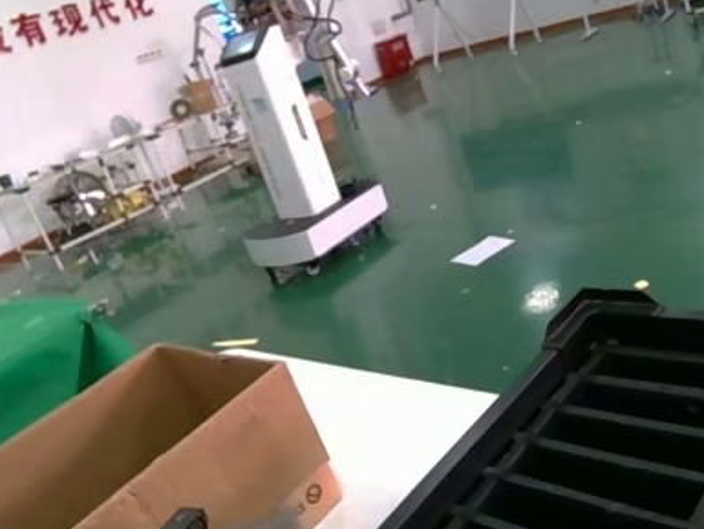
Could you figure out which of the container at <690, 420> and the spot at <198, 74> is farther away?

spot at <198, 74>

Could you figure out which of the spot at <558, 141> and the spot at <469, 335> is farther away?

spot at <558, 141>

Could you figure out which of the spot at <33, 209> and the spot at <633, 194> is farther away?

spot at <33, 209>

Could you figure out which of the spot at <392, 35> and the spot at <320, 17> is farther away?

spot at <392, 35>

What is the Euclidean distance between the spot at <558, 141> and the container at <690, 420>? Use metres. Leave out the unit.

3.97

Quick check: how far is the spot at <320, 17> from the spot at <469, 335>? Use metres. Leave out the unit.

1.81

